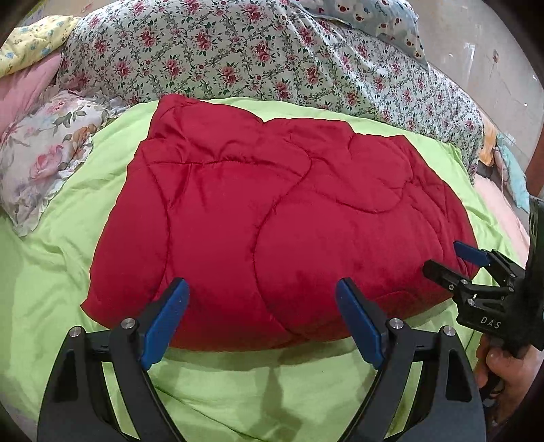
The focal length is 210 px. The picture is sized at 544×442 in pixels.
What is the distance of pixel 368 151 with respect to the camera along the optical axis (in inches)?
10.20

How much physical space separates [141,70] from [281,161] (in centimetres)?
48.5

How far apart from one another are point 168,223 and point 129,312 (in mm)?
78

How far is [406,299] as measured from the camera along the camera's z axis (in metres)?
0.16

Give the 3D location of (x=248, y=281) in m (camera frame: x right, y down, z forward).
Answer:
(-0.010, 0.040, 0.139)

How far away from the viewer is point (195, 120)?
232mm

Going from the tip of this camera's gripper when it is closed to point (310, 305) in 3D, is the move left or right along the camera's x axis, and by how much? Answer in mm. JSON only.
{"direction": "right", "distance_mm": 35}

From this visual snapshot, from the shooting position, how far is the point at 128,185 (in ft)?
0.57

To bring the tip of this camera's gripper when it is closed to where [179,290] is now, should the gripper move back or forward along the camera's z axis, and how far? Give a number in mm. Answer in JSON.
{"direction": "back", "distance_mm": 30}

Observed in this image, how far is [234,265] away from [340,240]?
0.276 ft

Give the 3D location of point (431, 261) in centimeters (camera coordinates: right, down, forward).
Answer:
(15.5, 3.6, 14.4)

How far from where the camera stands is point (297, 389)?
0.16 m

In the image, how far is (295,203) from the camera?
172 millimetres

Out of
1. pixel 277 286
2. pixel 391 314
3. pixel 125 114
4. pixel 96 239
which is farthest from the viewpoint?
pixel 125 114

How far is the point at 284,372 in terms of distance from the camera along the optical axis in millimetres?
167

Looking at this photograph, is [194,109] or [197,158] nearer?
[197,158]

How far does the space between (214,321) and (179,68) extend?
54.4 centimetres

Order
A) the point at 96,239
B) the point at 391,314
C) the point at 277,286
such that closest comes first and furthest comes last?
the point at 277,286
the point at 391,314
the point at 96,239

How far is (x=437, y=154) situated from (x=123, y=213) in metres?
0.87

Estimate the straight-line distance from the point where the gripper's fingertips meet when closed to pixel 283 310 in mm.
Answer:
33

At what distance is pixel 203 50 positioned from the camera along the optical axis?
36.2cm

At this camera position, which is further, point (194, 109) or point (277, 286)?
point (194, 109)

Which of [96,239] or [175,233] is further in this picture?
[96,239]

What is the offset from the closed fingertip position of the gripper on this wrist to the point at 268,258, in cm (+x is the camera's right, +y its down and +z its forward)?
(0.5, -1.0, 1.5)

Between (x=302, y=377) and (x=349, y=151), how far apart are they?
0.918 ft

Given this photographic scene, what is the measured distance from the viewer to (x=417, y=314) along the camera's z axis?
0.610 feet

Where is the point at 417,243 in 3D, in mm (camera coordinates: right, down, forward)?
(159, 21, 173)
